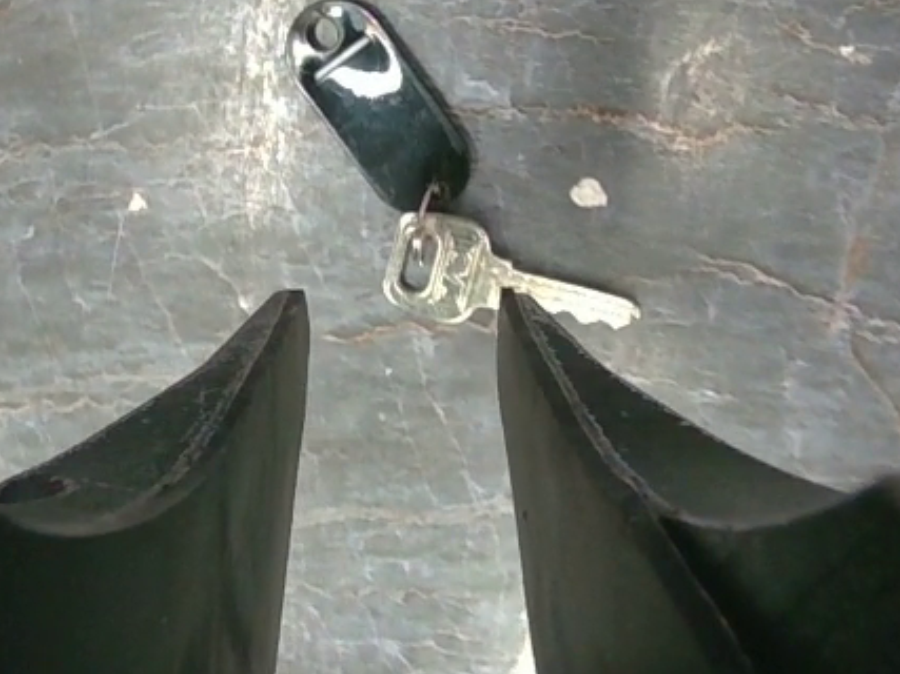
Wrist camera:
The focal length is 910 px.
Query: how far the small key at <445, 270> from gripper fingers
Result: Around 0.044m, I'd say.
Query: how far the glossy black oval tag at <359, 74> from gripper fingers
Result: Around 0.056m, I'd say.
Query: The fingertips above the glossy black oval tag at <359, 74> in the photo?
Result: No.
